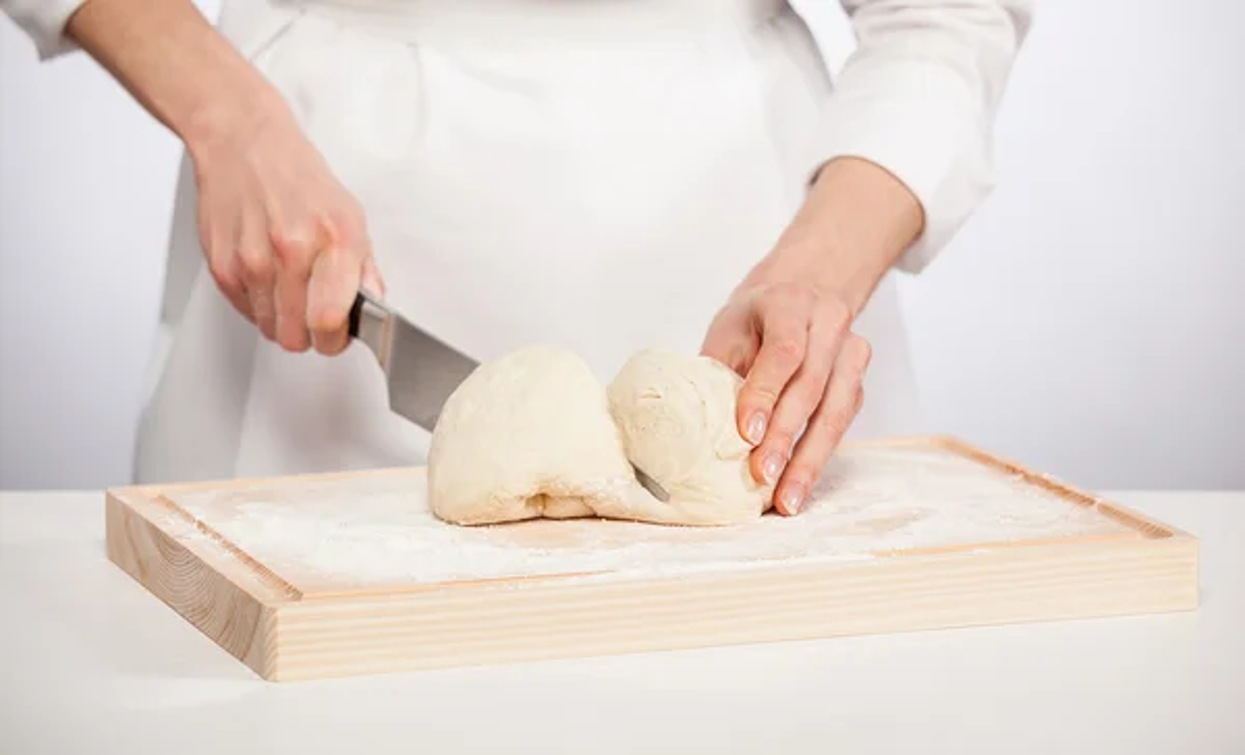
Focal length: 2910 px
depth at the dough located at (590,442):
1.66 meters
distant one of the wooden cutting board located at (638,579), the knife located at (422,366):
the knife
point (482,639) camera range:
1.47 meters
